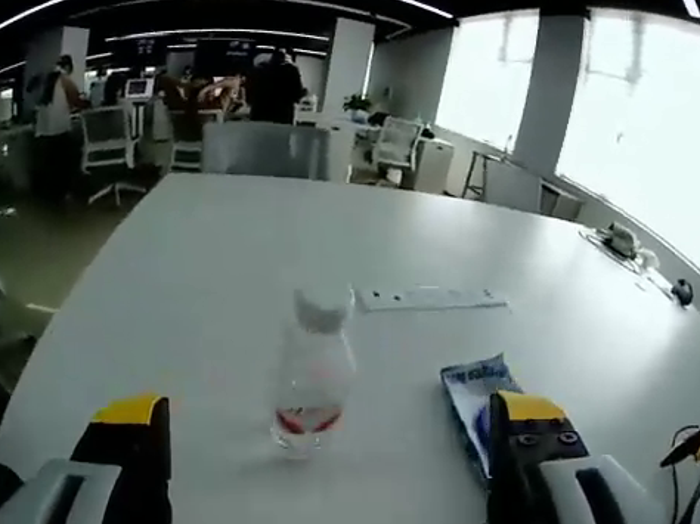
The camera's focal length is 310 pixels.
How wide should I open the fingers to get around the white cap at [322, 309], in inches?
around 1.1 in
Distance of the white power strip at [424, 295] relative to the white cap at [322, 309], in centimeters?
around 37.2 cm
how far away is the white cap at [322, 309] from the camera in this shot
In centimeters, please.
around 15.7 cm
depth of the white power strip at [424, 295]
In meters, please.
around 0.492 m
